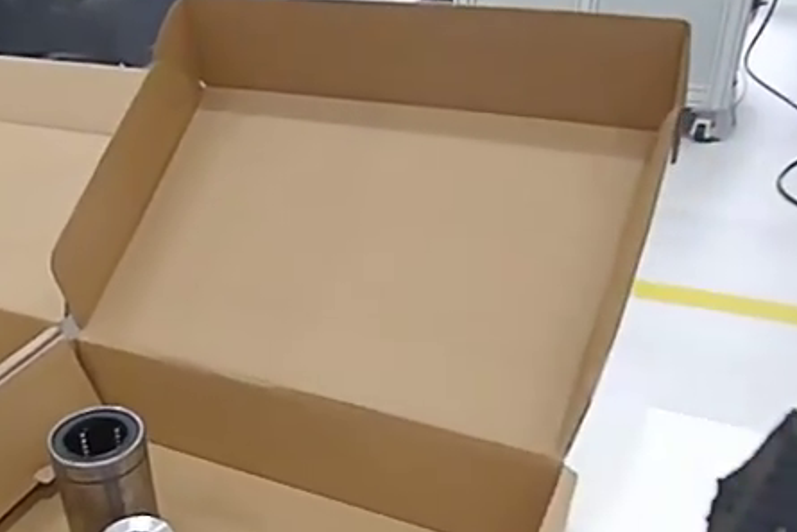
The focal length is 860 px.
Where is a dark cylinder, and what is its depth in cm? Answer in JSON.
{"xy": [102, 445], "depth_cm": 46.8}
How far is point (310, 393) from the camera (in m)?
0.47
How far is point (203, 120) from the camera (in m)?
0.58
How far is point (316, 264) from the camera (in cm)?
50.7
